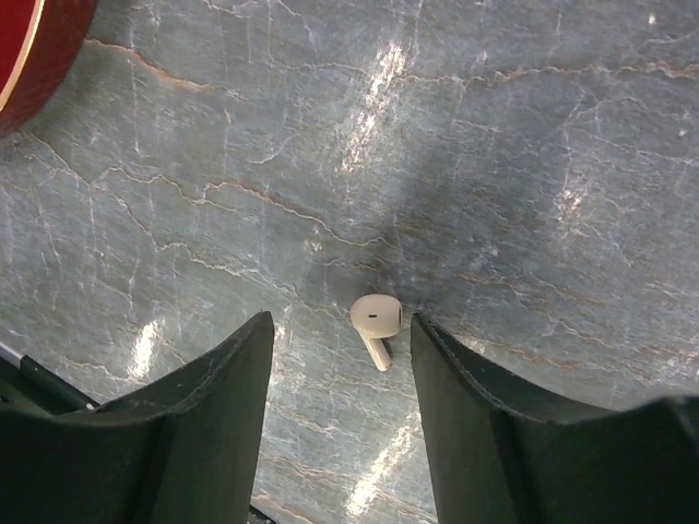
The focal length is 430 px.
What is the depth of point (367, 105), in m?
0.132
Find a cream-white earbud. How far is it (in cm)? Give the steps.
Location: (375, 313)
Edges: (358, 332), (398, 332)
Span in pixels = 398 - 358 = 40 px
Physical span ≈ 1.4 cm
Depth = focal length · physical span / span in pixels = 430 · 1.4 / 40 = 15.1 cm
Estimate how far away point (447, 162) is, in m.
0.131
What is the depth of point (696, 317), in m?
0.124
